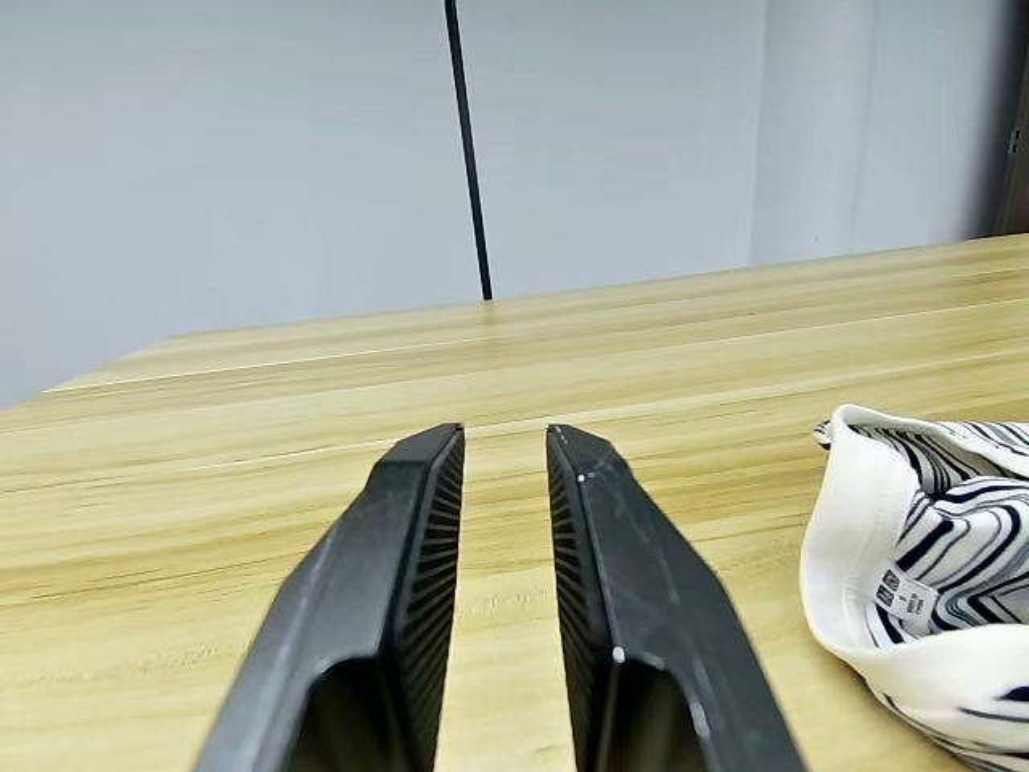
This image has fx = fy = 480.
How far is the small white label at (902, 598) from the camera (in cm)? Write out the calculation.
Physical span ≈ 1.2 cm
Opposite edges: (893, 615), (914, 580)
Apparent span = sqrt((914 - 893)^2 + (615 - 580)^2) = 41 px
Depth = focal length * physical span / apparent span = 480 * 1.2 / 41 = 14.0 cm
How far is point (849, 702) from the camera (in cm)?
13.3
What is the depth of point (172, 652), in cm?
17.3
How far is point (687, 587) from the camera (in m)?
0.058
